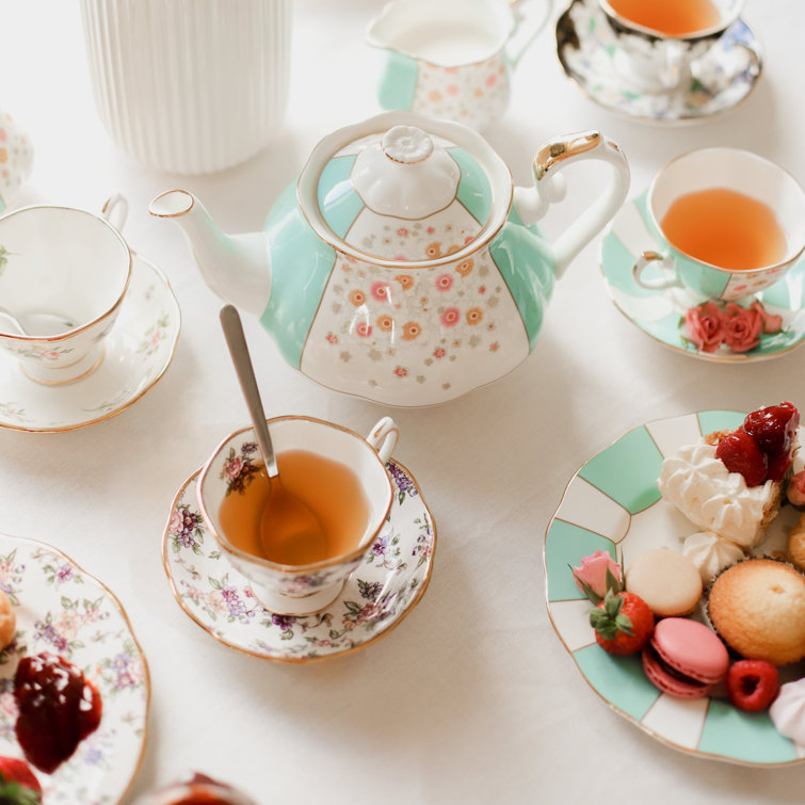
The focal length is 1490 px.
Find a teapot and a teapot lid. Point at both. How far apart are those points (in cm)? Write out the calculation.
Teapot: at (405, 256), depth: about 76.9 cm
Teapot lid: at (404, 191), depth: about 76.9 cm
Difference across the image: about 3.4 cm
Depth difference = 76.9 - 76.9 = 0.0 cm
Straight-line distance = sqrt(difference across the image^2 + depth difference^2) = sqrt(3.4^2 + 0.0^2) = 3.4 cm
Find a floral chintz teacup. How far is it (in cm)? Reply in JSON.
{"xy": [325, 446], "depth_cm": 77.2}
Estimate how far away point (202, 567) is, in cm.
78.5
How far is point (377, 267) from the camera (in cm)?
76.7
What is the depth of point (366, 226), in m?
0.77
